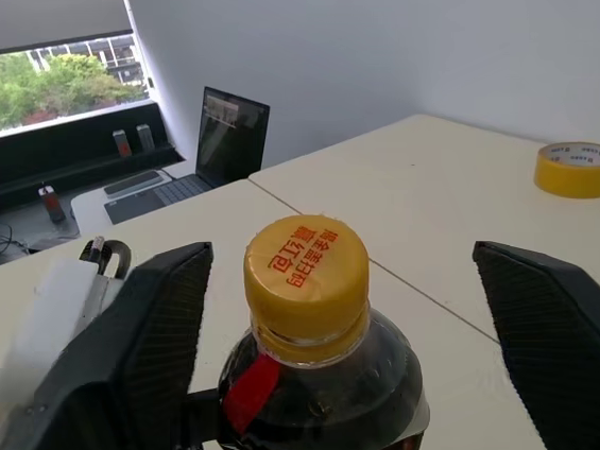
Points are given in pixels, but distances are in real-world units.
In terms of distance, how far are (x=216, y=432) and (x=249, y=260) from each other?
46mm

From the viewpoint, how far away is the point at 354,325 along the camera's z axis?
91 mm

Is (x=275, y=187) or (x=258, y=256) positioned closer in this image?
(x=258, y=256)

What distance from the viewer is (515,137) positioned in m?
0.689

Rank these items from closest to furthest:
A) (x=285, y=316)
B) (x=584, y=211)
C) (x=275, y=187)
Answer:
(x=285, y=316) < (x=584, y=211) < (x=275, y=187)

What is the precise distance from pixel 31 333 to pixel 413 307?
1.057 ft

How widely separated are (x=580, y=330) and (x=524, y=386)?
0.022 meters

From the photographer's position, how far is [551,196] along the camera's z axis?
50.9 centimetres

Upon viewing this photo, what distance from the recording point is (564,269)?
7.6 cm

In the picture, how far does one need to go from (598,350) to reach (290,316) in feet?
0.168

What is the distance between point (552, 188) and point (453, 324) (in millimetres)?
276

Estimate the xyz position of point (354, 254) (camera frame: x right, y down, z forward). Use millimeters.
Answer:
(11, 6, 88)

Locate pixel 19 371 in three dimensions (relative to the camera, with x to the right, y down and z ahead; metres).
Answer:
(-0.064, 0.034, 0.096)

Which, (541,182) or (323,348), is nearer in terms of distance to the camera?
(323,348)

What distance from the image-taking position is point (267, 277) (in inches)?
3.32

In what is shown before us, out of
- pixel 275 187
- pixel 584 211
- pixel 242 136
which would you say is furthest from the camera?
pixel 242 136

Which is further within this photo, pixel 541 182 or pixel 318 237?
pixel 541 182

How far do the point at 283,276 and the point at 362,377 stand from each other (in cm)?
3.5

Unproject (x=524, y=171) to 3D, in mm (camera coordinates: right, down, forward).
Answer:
(311, -74, 574)

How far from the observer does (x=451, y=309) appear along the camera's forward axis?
0.363 metres

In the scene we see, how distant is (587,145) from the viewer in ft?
1.739

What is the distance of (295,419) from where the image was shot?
9.8 centimetres

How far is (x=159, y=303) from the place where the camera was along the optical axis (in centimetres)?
7.1
